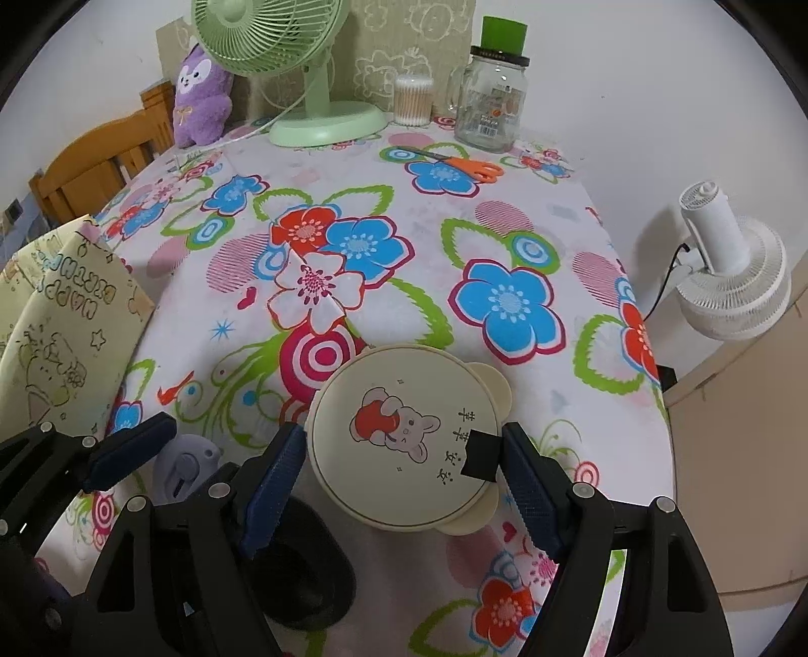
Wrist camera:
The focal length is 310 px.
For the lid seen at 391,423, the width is 5.9 cm.
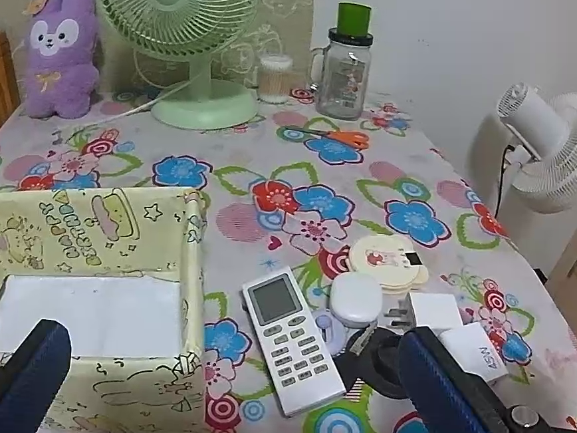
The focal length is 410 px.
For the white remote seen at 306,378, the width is 4.4 cm.
